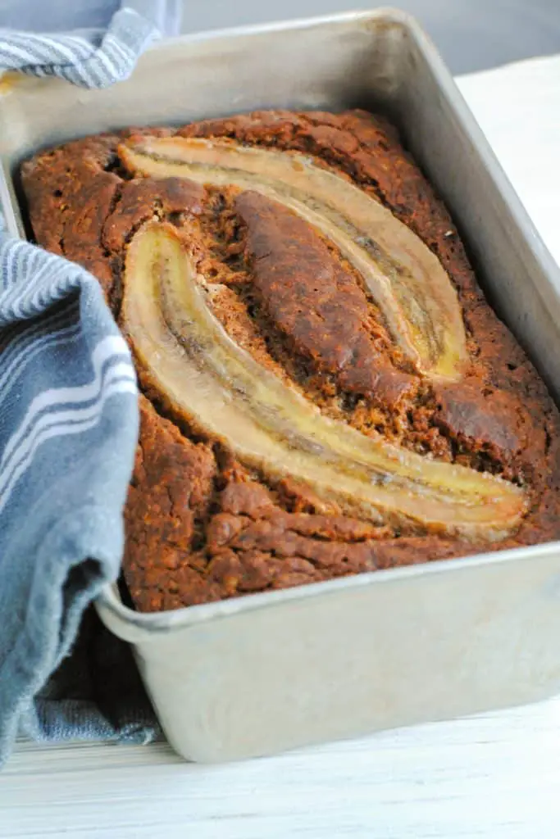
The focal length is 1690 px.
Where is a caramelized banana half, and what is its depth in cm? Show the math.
Location: (286, 413)
Edge pixels: (125, 299), (501, 537)
Size in pixels = √((501 - 125)² + (537 - 299)²) = 445 px
Real size ≈ 13.5 cm
Depth = focal length × real size / size in pixels = 1690 × 13.5 / 445 = 51.3 cm
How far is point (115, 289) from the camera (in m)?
0.561
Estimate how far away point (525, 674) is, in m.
0.506
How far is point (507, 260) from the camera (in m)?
0.555
